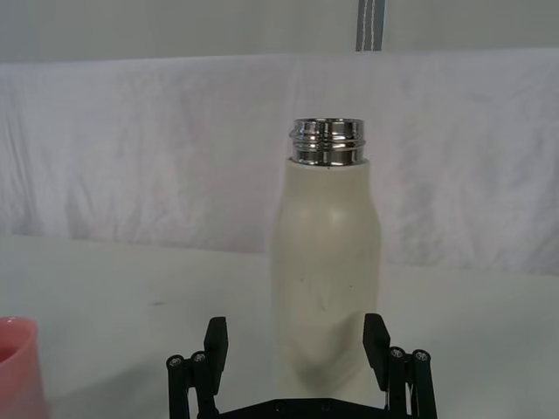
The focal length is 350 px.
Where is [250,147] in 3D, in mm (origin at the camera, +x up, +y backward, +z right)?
(113, -571, -54)

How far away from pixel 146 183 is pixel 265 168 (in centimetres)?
22.7

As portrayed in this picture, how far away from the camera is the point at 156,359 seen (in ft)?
1.087

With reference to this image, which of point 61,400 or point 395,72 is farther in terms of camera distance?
point 395,72

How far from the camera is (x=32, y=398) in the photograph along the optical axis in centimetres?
23.1

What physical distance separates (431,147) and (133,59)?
0.507 meters

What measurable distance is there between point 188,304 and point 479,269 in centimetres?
46.2

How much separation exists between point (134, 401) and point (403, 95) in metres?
0.502

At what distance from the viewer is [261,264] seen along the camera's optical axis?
0.523 metres

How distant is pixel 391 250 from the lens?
580mm

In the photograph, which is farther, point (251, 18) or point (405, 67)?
point (251, 18)

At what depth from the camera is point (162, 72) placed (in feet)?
1.849

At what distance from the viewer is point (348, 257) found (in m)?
0.166

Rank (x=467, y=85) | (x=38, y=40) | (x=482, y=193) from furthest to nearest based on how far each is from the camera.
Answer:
(x=38, y=40)
(x=482, y=193)
(x=467, y=85)

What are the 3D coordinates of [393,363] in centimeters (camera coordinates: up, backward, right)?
(-6.4, -14.6, 4.7)

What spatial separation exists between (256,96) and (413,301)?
0.378 meters

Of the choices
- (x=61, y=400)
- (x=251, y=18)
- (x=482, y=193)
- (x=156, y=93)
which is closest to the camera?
(x=61, y=400)

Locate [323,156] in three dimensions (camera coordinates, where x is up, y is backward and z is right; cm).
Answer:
(2.8, -16.4, 1.9)

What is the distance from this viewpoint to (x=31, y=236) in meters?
0.641

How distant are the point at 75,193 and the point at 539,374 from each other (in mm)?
748

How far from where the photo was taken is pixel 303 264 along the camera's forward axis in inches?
6.73

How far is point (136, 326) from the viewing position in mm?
381

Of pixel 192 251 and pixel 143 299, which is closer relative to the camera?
pixel 143 299
